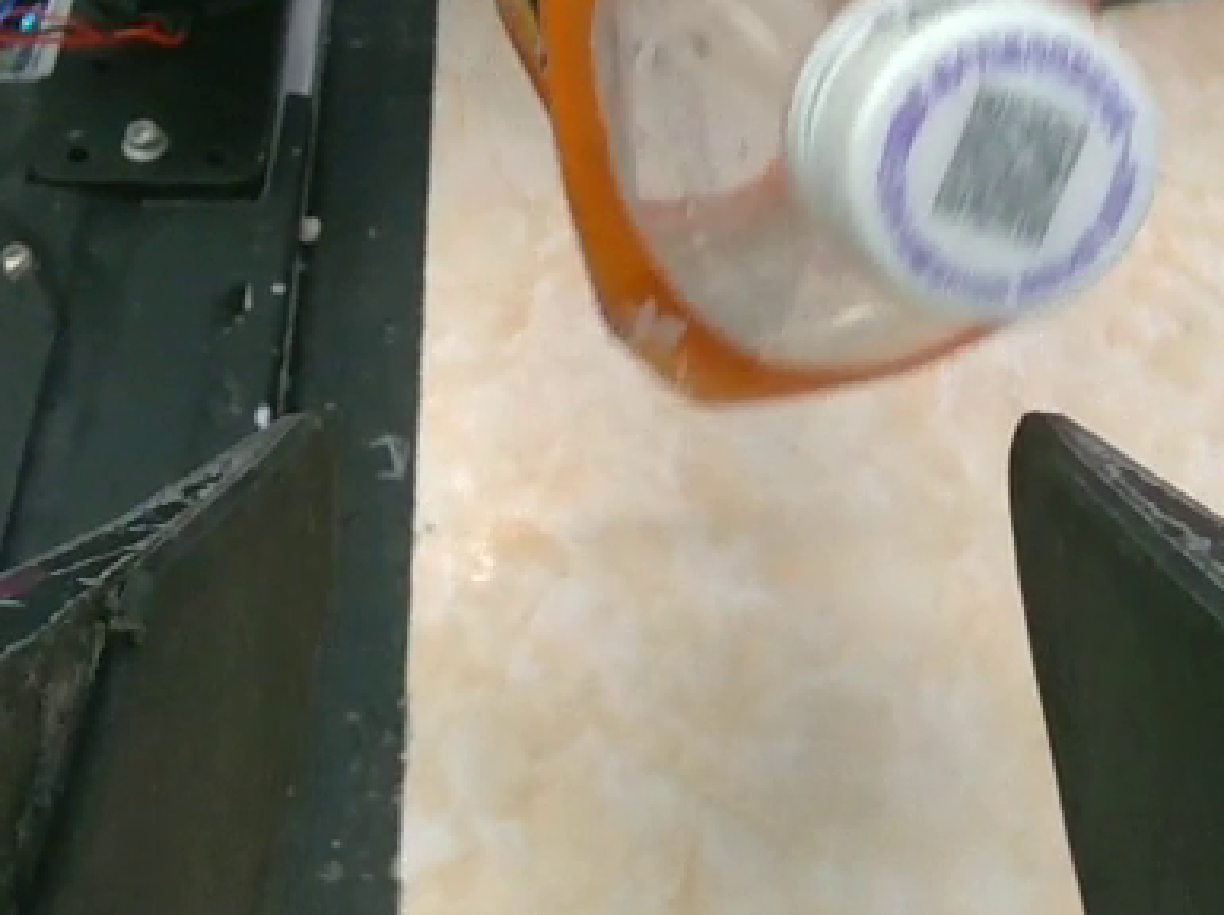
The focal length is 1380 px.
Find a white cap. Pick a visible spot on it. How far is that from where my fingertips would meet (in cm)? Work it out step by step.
Where the fingertips would meet: at (676, 450), depth ~ 14.9 cm
White cap: at (968, 115), depth ~ 11.5 cm
Ahead = object depth - fingertip depth = 11.5 - 14.9 = -3.4 cm
Right of the fingertips ~ 2.5 cm
Down from the fingertips ~ -3.3 cm
Distance = sqrt(ahead**2 + right**2 + down**2) = sqrt((-3.4)**2 + 2.5**2 + (-3.3)**2) = 5.4 cm
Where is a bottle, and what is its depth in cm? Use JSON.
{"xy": [856, 125], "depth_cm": 11.6}
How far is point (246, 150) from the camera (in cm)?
42.8
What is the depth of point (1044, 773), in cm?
34.4
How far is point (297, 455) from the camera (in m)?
0.131
